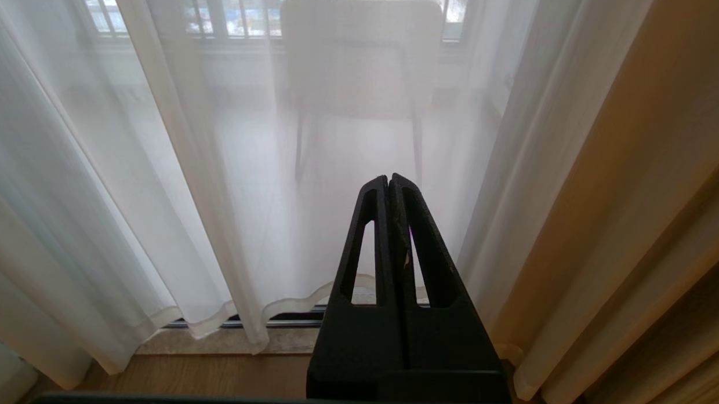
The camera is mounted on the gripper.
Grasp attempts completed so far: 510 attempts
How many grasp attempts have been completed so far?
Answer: So far, 510 grasp attempts have been completed.
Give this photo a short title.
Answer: Gripper Facing the Window
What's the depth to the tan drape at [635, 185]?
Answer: 637 mm
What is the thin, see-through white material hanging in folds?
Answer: A sheer curtain
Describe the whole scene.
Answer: A black gripper points toward sheer white curtains, with heavier tan drapes on the right. Behind the thin fabric there is a faint outline of what looks like a chair, and bright window panes show at the top. A strip of wood-look floor is visible at the bottom.
